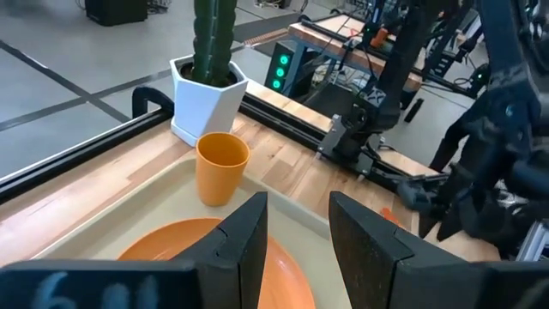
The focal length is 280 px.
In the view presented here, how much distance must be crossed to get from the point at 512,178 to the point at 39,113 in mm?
2263

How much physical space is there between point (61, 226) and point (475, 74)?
1869 mm

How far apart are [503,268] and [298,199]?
1.614 feet

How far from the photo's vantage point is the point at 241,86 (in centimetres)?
51.0

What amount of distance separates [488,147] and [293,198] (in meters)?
0.31

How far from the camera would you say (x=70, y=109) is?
1826 mm

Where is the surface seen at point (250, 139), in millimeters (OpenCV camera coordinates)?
(-57, -39, 627)

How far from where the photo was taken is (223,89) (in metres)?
0.47

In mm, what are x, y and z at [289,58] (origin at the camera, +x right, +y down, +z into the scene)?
(116, -864, 2443)

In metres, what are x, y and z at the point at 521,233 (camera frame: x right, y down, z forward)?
(0.474, 0.147, 0.530)

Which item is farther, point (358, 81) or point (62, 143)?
point (358, 81)

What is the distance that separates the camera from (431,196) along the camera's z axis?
17.38 inches

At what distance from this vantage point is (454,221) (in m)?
0.44

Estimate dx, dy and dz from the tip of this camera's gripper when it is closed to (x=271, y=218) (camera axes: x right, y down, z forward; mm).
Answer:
(-18, 84, 359)

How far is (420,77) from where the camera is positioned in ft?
4.87

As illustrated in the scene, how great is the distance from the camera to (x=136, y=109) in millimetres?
610

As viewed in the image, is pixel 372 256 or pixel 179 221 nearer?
pixel 372 256

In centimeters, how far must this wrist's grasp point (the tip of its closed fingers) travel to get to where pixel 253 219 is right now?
3.5

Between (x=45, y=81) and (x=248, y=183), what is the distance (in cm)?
225.9

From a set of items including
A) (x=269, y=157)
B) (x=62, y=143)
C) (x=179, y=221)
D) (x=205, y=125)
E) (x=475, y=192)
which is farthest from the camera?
(x=62, y=143)

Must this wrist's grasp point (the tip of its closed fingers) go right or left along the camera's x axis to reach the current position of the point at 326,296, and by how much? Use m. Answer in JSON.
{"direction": "right", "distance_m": 0.060}

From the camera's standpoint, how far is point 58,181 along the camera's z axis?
0.41 meters

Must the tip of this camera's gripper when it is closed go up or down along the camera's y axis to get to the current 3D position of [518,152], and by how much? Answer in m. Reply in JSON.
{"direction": "up", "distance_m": 0.025}

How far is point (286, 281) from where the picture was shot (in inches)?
14.65

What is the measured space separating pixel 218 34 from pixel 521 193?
49.8cm

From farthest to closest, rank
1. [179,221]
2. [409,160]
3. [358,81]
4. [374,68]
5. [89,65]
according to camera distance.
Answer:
[358,81], [89,65], [374,68], [409,160], [179,221]

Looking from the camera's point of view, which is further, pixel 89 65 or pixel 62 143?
pixel 89 65
